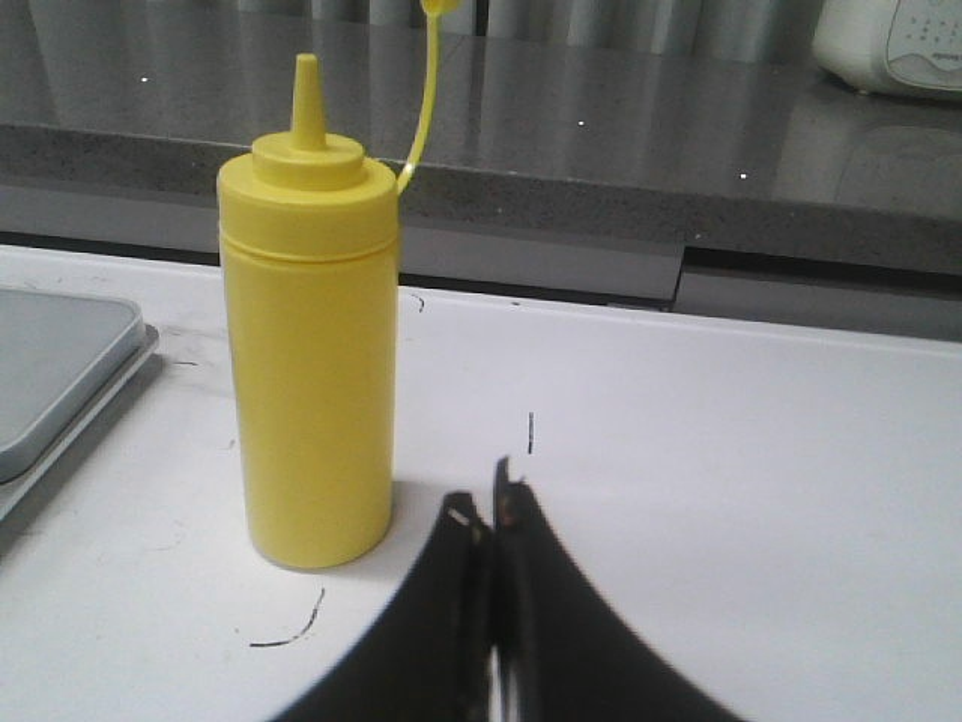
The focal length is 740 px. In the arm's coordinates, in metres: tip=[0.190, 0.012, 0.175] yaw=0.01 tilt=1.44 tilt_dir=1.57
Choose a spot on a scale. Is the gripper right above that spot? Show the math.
Scale: pixel (60, 369)
Where the gripper would land: below the image
Gap right in the image ≈ -0.200 m
Gap up in the image ≈ 0.223 m
Image right, in the arm's axes = (cos(yaw), sin(yaw)) = (cos(0.01), sin(0.01)) = (1.000, 0.010)
Image up, in the arm's axes = (-sin(yaw), cos(yaw)) = (-0.010, 1.000)
Move = gap right · image right + gap up · image up = -0.200 · (1.000, 0.010) + 0.223 · (-0.010, 1.000) = (-0.202, 0.221) m
Goal = tip + move = (0.190, 0.012) + (-0.202, 0.221) = (-0.012, 0.233) m
Length of the move = √((-0.202)² + 0.221²) = 0.299 m
Lined up (within 0.02 m)? 0.299 ≥ 0.02, so no
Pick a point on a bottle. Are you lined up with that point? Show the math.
Bottle: pixel (308, 354)
Where the gripper would land: below the image
Gap right in the image ≈ -0.060 m
Gap up in the image ≈ 0.137 m
Image right, in the arm's axes = (cos(yaw), sin(yaw)) = (cos(0.01), sin(0.01)) = (1.000, 0.010)
Image up, in the arm's axes = (-sin(yaw), cos(yaw)) = (-0.010, 1.000)
Move = gap right · image right + gap up · image up = -0.060 · (1.000, 0.010) + 0.137 · (-0.010, 1.000) = (-0.061, 0.136) m
Goal = tip + move = (0.190, 0.012) + (-0.061, 0.136) = (0.129, 0.148) m
Length of the move = √((-0.061)² + 0.136²) = 0.149 m
Lined up (within 0.02 m)? 0.149 ≥ 0.02, so no
